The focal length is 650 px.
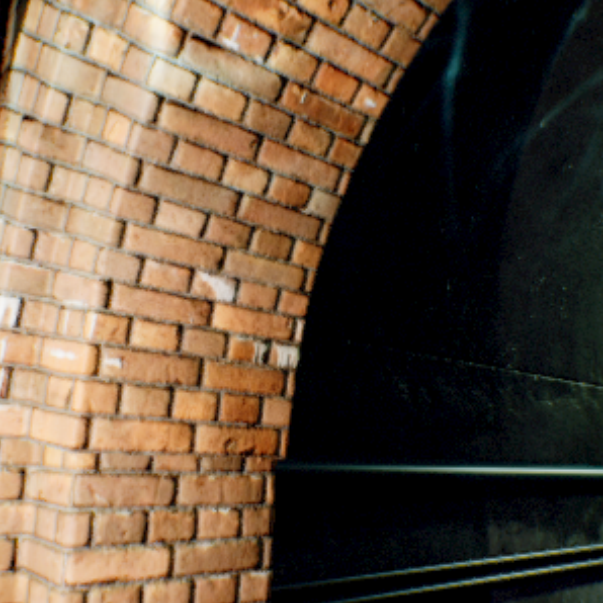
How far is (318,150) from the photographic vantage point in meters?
1.91

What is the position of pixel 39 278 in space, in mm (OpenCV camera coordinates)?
(-751, -65, 1816)

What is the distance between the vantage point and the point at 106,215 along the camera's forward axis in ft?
5.43

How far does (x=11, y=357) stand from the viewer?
1.77 metres

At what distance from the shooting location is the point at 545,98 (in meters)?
3.19

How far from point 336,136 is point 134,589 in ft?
4.52

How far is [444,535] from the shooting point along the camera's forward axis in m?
3.52

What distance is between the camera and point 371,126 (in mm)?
1969

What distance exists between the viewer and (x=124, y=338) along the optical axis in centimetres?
169

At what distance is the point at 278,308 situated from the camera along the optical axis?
2.00 meters

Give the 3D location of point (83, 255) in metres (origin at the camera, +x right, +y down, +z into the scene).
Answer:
(-0.59, -0.12, 1.71)

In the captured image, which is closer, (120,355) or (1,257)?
(120,355)

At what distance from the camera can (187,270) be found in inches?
70.3

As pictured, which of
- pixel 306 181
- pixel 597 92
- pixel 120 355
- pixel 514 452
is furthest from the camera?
pixel 514 452

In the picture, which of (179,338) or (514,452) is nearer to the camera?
(179,338)

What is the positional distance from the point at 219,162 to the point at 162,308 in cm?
42

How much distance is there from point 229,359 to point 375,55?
0.96m

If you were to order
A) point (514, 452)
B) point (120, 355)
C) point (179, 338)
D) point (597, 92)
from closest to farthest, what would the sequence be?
point (120, 355), point (179, 338), point (597, 92), point (514, 452)

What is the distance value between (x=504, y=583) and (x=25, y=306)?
3.07m

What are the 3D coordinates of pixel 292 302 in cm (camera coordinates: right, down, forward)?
(-3, 0, 203)

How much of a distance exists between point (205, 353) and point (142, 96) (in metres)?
0.71

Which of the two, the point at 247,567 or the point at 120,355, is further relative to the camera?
the point at 247,567

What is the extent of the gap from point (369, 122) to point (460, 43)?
42.7 inches
